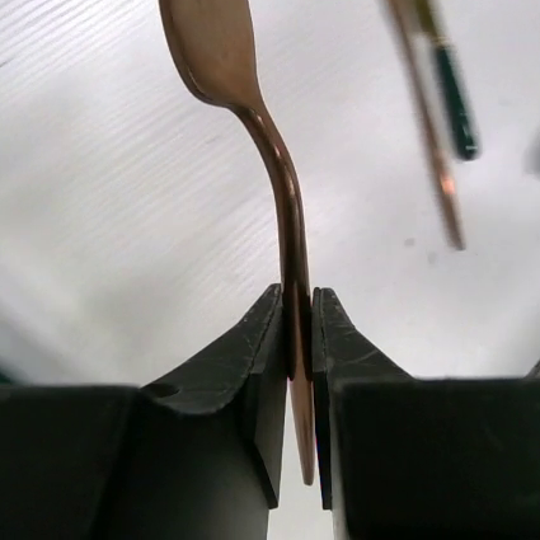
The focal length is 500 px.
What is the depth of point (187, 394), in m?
0.071
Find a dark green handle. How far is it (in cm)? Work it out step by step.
Location: (465, 145)
Edge pixels: (441, 46), (469, 159)
Apparent size = sqrt((469 - 441)^2 + (159 - 46)^2) = 116 px
True size ≈ 7.9 cm
Depth = focal length * true size / apparent size = 500 * 7.9 / 116 = 34.1 cm
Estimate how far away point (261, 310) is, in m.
0.119
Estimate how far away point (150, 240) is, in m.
0.255
